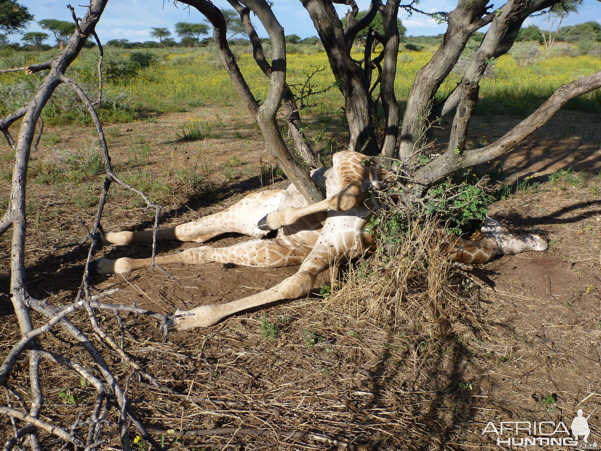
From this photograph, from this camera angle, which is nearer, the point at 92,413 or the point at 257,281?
the point at 92,413

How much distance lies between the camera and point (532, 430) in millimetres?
2355

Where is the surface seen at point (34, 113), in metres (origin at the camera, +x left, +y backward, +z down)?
(1.65, -2.54, -0.69)

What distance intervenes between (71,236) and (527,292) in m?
4.65

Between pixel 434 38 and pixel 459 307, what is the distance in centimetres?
4520

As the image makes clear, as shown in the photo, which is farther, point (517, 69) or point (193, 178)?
point (517, 69)

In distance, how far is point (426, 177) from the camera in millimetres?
3836

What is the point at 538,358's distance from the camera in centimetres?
292

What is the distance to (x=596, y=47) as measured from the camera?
23812mm

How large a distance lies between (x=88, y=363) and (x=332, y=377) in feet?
5.39

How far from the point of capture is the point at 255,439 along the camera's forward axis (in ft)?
7.40

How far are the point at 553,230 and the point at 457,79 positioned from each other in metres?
11.9

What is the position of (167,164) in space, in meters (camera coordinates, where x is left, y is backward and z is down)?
(2.18, -6.70, -1.00)

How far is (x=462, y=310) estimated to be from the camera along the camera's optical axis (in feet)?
10.9

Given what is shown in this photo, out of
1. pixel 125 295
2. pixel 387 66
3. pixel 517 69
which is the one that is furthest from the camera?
pixel 517 69

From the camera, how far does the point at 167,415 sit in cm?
240

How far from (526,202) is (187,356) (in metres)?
4.71

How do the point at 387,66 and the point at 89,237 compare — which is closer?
the point at 89,237

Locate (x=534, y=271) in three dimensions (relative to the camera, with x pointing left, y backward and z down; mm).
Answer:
(-2249, -3934, 439)

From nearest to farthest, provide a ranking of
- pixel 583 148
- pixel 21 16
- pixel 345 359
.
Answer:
pixel 345 359
pixel 583 148
pixel 21 16

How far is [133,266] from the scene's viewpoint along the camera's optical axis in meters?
3.93

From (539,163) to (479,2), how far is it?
3.78 m

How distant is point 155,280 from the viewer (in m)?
3.81
